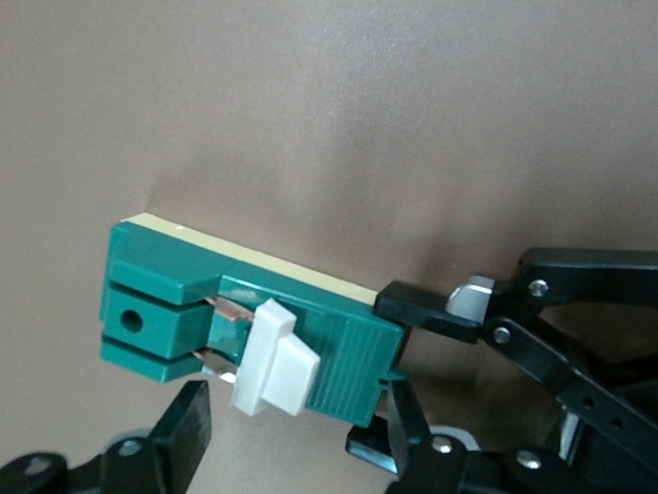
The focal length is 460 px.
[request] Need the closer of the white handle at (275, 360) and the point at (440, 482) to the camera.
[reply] point at (440, 482)
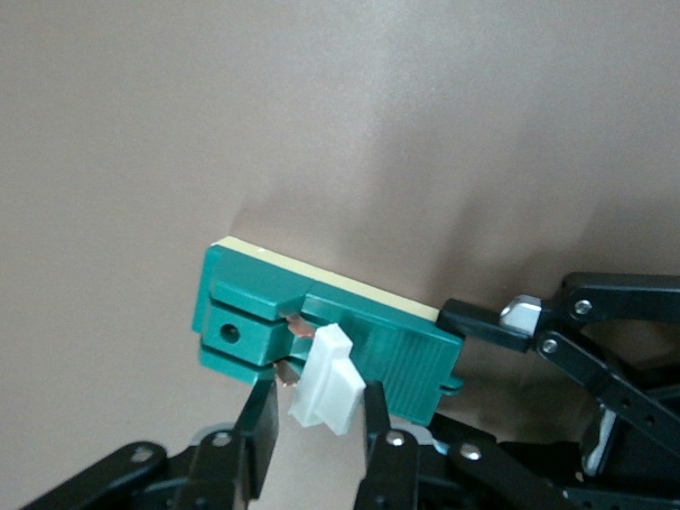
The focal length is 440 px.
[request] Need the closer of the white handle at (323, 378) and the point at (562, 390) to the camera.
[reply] white handle at (323, 378)
